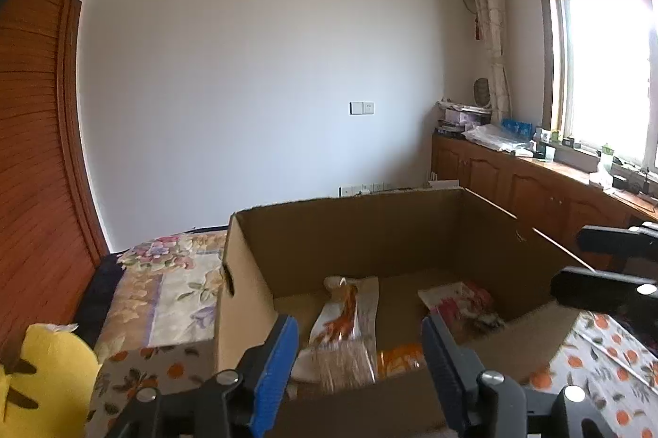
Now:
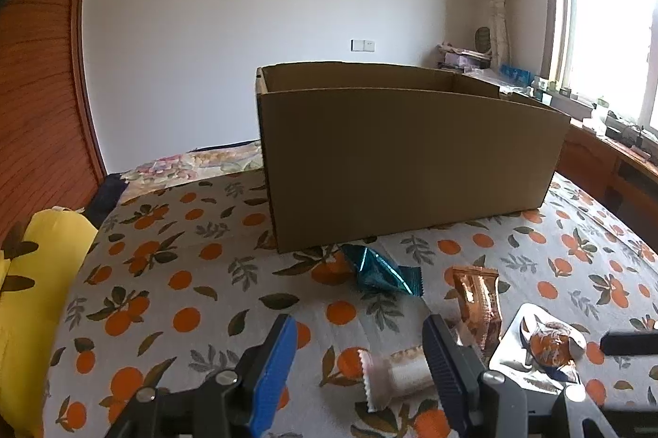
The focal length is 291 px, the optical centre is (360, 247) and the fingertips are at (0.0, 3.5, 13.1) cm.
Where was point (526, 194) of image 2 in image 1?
[535, 361]
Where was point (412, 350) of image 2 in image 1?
out of view
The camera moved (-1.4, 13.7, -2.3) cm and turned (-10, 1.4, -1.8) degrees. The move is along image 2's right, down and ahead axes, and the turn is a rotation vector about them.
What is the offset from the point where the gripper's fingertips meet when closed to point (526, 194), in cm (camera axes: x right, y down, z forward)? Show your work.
In image 1: (535, 361)
Lens distortion: too large to triangulate
Depth by eye: about 27.4 cm
Right of the camera: about 17.9 cm
Down from the camera: about -5.7 cm
Offset = (right, down, depth) - fingertips = (17.9, -5.7, 27.4) - (0.0, 3.5, 13.1) = (17.9, -9.2, 14.3) cm
Between the fingers? no
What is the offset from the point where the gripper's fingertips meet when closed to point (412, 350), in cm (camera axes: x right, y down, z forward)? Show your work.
In image 1: out of view, so can't triangulate
Depth by eye: about 14.7 cm
Right of the camera: about 2.8 cm
Down from the camera: about 5.5 cm
Offset = (right, down, depth) - fingertips = (2.8, 5.5, 14.7) - (0.0, 3.5, 13.1) = (2.8, 2.0, 1.6) cm
Between the fingers? no
